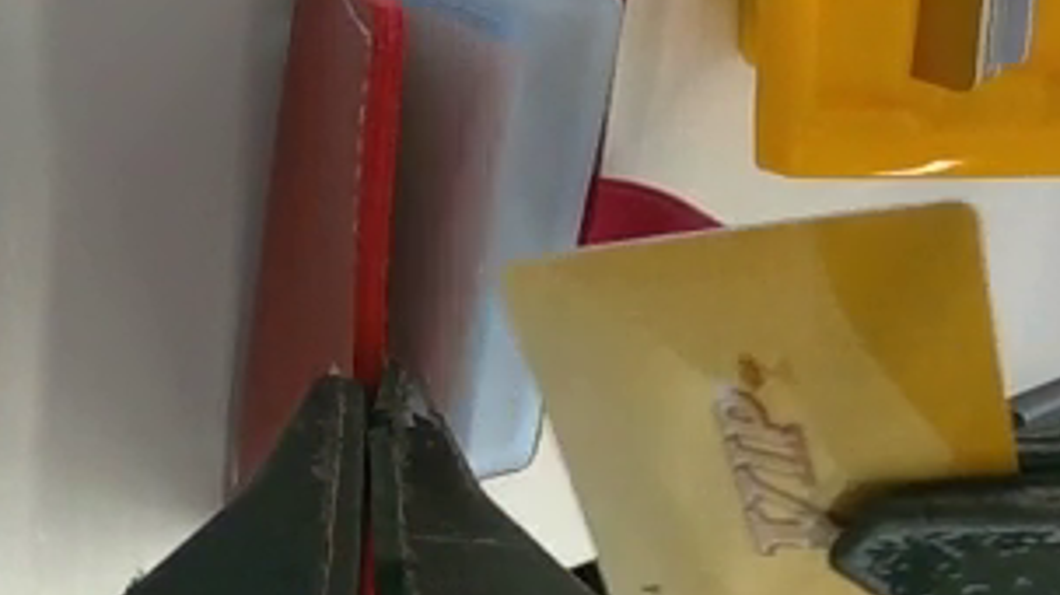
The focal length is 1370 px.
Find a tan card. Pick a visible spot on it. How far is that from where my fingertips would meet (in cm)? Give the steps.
Where the fingertips would meet: pixel (373, 409), depth ≈ 14.9 cm
Tan card: pixel (739, 379), depth ≈ 16.0 cm
Forward = object depth - fingertip depth = 16.0 - 14.9 = 1.1 cm
Right of the fingertips ≈ 4.3 cm
Down from the fingertips ≈ -0.2 cm
Straight-line distance = √(forward² + right² + down²) = √(1.1² + 4.3² + (-0.2)²) = 4.4 cm
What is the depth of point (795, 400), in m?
0.161
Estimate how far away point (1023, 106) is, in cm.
25.5
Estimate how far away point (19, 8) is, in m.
0.184
